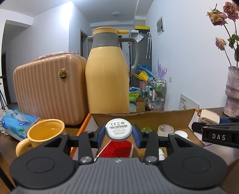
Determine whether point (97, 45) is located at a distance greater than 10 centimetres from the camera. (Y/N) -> Y.
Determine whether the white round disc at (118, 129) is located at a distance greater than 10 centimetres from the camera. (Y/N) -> Y.
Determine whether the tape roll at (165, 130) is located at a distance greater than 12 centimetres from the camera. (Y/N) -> Y.
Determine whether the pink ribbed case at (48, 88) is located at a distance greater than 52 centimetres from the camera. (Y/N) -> N.
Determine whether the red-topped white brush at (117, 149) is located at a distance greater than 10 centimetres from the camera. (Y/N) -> Y.
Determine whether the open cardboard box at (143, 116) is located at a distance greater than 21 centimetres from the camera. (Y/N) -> Y.
